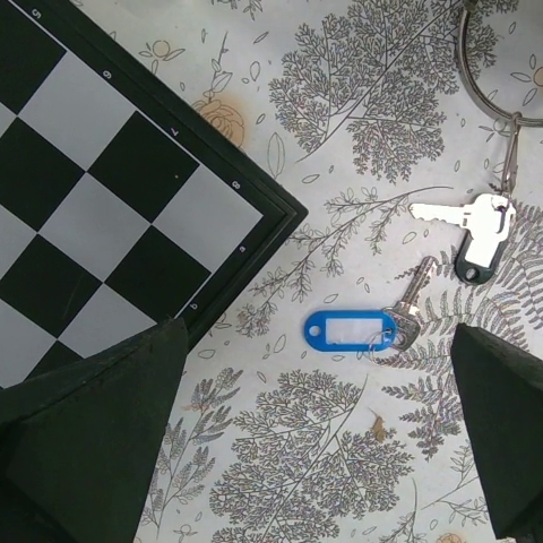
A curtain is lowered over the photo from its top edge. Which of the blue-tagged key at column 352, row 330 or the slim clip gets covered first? the slim clip
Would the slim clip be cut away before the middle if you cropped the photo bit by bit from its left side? no
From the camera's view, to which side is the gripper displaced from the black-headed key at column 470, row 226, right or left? left
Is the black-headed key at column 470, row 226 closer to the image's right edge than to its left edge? yes
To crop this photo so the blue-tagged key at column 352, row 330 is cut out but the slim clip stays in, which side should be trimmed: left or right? left
